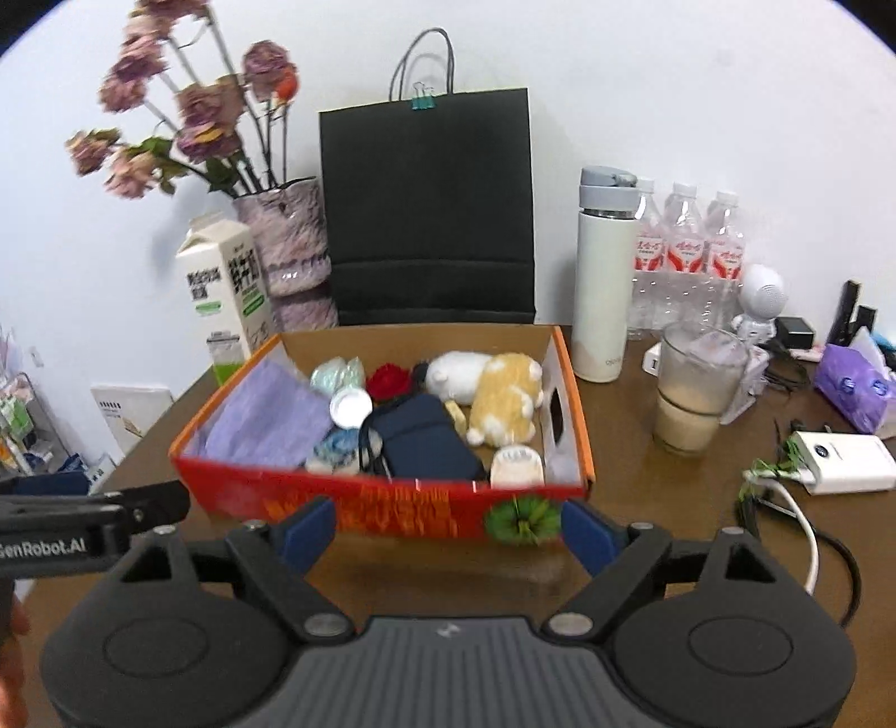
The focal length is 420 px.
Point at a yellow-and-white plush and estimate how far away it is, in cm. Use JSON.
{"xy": [508, 392], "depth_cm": 35.9}
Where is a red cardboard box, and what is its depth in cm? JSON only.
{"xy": [440, 509], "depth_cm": 26.4}
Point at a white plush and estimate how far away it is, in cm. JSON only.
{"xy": [452, 375], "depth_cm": 40.6}
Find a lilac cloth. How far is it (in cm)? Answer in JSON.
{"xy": [272, 423], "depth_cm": 35.8}
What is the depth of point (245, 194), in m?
0.45
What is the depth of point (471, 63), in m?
0.41
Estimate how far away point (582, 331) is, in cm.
43.5
